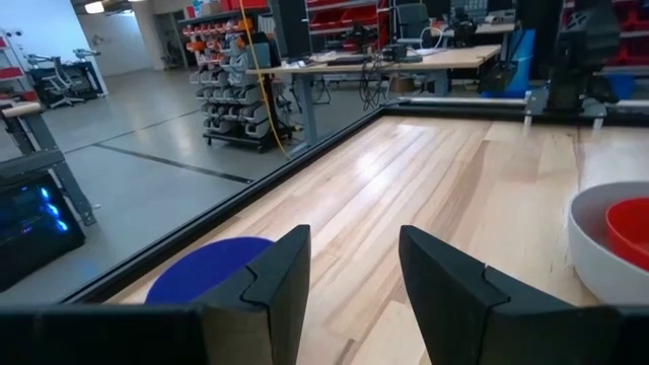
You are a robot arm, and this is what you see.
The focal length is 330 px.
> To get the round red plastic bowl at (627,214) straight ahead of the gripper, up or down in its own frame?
down
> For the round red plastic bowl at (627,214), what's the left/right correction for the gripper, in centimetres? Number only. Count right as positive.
26.3
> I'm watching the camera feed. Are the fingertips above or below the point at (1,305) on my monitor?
above
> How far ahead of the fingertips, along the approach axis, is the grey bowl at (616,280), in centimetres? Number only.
9.8
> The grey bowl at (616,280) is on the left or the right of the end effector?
right
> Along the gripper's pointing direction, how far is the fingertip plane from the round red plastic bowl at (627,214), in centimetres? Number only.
17.4
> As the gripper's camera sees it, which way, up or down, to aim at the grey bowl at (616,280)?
down
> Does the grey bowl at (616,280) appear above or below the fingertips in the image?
below
